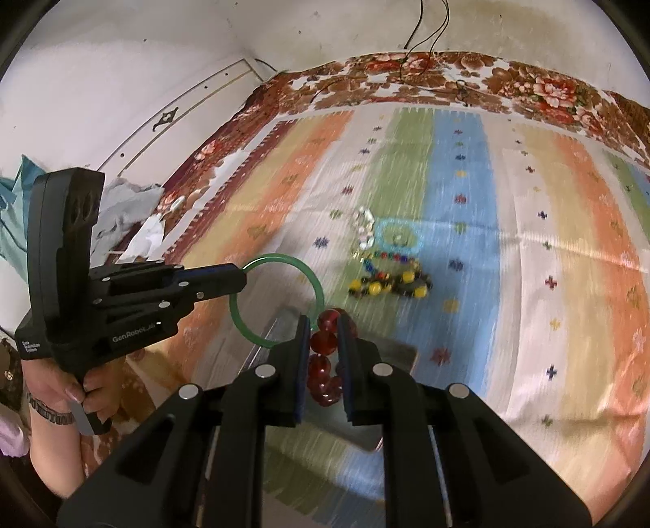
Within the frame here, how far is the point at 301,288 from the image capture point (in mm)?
327

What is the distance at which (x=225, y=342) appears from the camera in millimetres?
303

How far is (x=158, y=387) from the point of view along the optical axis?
28.4cm

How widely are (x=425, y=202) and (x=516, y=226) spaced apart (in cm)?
14.5

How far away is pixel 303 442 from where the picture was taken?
210 millimetres

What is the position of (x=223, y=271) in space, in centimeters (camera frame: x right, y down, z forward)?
(-7.2, 0.6, 16.6)

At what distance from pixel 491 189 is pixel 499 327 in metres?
0.23

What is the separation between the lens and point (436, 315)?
253mm

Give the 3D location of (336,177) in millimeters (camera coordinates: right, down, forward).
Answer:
(23, -158, 441)

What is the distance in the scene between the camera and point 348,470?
181 millimetres

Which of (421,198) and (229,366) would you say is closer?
(229,366)

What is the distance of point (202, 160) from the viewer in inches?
28.48

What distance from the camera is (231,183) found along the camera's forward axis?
0.57m

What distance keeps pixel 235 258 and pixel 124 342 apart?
0.31 metres

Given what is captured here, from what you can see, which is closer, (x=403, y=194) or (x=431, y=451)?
(x=431, y=451)

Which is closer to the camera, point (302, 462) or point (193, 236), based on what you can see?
point (302, 462)

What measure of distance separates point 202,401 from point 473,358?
0.25 m
